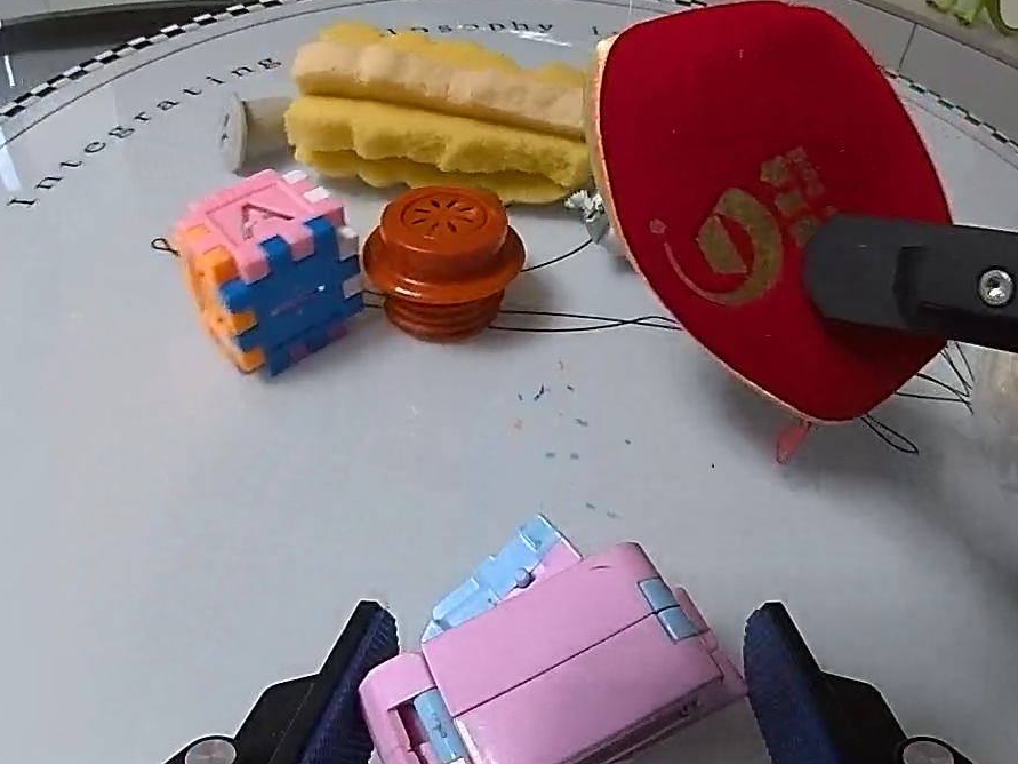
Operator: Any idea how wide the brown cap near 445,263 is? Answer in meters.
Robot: 0.038 meters
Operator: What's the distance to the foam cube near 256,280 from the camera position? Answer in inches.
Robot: 6.1 inches
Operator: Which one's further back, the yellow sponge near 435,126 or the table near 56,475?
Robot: The yellow sponge
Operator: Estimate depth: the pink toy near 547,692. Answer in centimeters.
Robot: 8.4 centimeters
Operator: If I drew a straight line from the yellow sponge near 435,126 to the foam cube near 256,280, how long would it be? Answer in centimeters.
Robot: 8.4 centimeters
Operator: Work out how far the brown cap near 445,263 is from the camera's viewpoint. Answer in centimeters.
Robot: 17.2 centimeters
